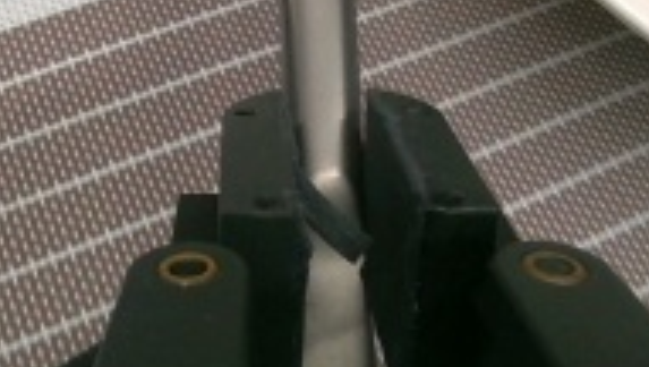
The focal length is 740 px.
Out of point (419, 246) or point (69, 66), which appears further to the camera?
point (69, 66)

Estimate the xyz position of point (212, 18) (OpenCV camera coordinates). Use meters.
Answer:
(-0.025, -0.036, 0.159)

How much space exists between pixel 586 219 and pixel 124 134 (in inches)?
3.80

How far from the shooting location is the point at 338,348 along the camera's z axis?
3.48 inches

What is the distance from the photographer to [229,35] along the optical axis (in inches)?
6.21

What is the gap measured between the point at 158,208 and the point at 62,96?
3.1 centimetres

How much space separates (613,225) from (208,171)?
0.084 m

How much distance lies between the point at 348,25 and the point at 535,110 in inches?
3.12

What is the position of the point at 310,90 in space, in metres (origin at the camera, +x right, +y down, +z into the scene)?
(-0.002, -0.012, 0.096)

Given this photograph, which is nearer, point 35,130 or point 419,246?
point 419,246

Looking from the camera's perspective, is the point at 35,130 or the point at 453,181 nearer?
the point at 453,181

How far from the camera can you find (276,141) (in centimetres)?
8.8

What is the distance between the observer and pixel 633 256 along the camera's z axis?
6.22 inches

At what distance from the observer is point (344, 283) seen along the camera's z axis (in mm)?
90

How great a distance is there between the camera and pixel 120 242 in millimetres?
141

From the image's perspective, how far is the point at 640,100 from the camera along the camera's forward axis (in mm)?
170

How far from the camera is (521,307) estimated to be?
0.069 meters

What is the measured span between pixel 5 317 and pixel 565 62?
129 millimetres

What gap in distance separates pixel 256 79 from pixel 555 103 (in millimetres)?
65

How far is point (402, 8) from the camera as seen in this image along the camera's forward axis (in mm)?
167

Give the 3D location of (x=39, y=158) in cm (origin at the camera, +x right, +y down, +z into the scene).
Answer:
(-5.7, -0.5, 14.3)
